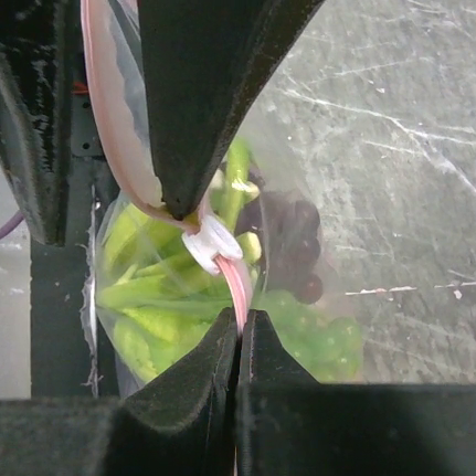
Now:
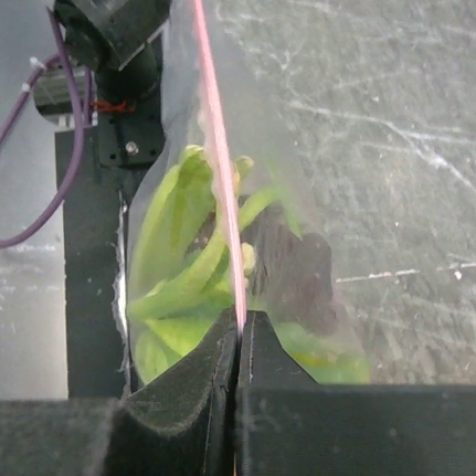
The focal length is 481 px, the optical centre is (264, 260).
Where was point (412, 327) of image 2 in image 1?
[404, 350]
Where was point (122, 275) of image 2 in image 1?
[92, 279]
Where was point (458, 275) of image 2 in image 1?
[458, 294]
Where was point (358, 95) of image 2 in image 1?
[362, 85]
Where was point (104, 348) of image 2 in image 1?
[70, 359]
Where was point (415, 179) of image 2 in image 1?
[419, 185]
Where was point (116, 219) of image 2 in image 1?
[87, 217]
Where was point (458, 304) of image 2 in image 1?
[455, 326]
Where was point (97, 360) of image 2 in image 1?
[63, 372]
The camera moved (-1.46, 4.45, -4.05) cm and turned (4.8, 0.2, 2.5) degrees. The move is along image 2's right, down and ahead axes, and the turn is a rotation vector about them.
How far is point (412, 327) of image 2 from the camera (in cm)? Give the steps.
Same point in image 1: (404, 350)
Lens distortion: small
Without the rotation = (404, 350) rotated by (-4.8, -0.2, -2.5) degrees = (410, 386)
Disparity in y = 386 - 327 = 59 px
Pixels from centre = 386 - 260 = 126 px
Depth = (focal length * move down - pixels from centre * move ahead) / disparity = (481 * 4.45 - 126 * (-4.05)) / 59 = (2140.45 - (-510.3)) / 59 = 2650.75 / 59 = 44.9 cm
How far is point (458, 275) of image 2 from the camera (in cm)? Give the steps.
Same point in image 1: (458, 294)
Lens distortion: small
Without the rotation = (458, 294) rotated by (-4.8, -0.2, -2.5) degrees = (460, 326)
Disparity in y = 326 - 275 = 51 px
Pixels from centre = 326 - 260 = 66 px
Depth = (focal length * move down - pixels from centre * move ahead) / disparity = (481 * 4.45 - 66 * (-4.05)) / 51 = (2140.45 - (-267.3)) / 51 = 2407.75 / 51 = 47.2 cm
